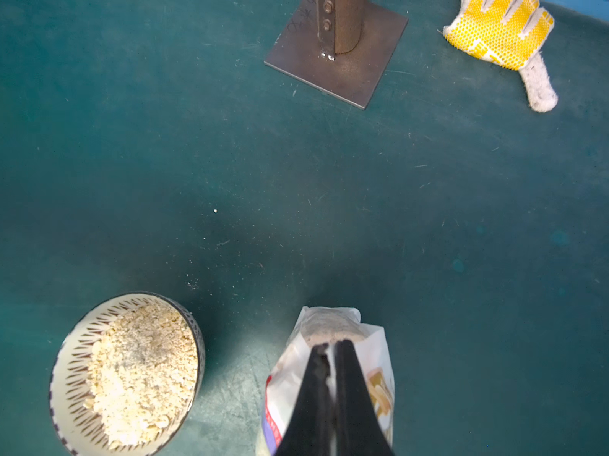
Q: Looking at this frame, how far are the fingertips from the bowl located at (78, 424)? Tell me briefly.
A: 23.8 cm in a straight line.
